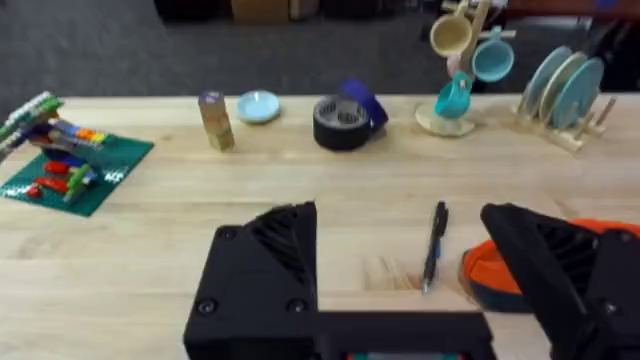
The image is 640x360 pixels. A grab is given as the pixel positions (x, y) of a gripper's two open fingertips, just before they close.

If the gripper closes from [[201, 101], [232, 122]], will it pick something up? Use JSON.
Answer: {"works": true}

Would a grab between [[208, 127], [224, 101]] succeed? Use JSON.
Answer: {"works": true}

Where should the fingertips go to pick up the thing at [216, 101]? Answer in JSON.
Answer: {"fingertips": [[196, 121], [234, 109]]}

